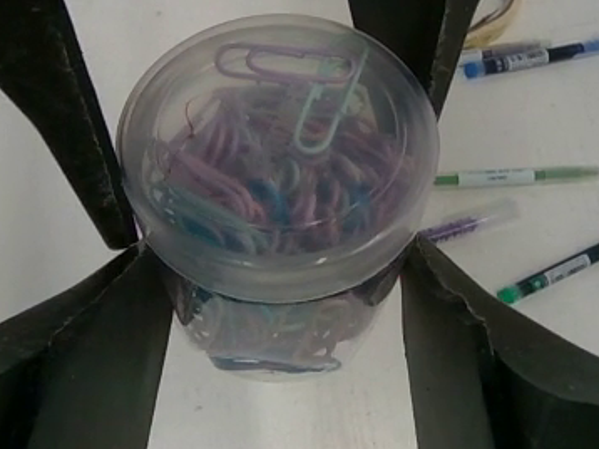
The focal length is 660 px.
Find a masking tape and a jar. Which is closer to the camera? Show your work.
Masking tape: at (504, 0), depth ≈ 46.1 cm
Jar: at (278, 170), depth ≈ 11.9 cm
Depths: 11.9 < 46.1
Closer: jar
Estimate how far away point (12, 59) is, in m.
0.088
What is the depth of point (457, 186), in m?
0.399
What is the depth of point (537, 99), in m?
0.434
